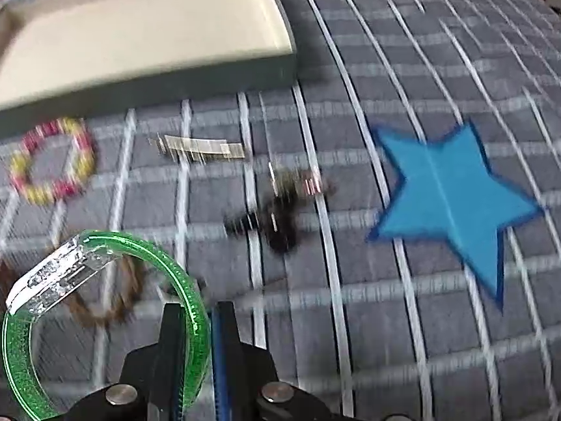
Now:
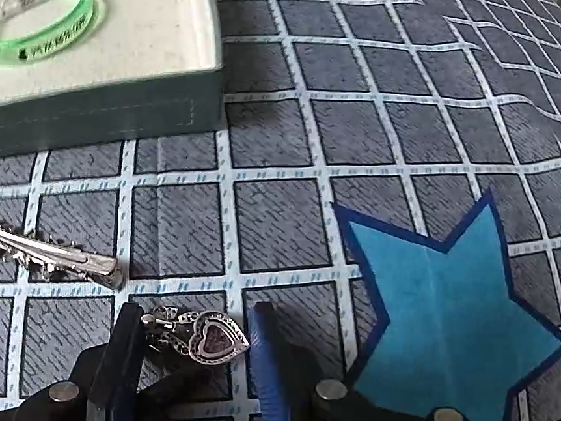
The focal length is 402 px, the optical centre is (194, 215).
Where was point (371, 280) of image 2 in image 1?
[393, 159]
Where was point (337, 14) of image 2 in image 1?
[361, 20]
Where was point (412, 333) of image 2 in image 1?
[422, 187]
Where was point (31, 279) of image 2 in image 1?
[189, 163]
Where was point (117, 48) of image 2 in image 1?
[221, 44]
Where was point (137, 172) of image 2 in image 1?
[249, 107]
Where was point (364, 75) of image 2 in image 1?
[379, 55]
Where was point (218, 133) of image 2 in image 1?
[294, 89]
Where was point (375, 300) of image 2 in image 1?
[396, 169]
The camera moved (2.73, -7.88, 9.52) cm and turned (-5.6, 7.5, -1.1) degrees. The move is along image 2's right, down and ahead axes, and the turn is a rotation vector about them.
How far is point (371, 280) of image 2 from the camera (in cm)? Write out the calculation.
Same point in image 1: (393, 159)
Lens distortion: too large to triangulate
Depth by eye ≈ 13.5 cm
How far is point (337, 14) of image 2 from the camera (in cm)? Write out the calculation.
Same point in image 1: (361, 20)
Lens distortion: too large to triangulate
Depth by eye ≈ 20.5 cm
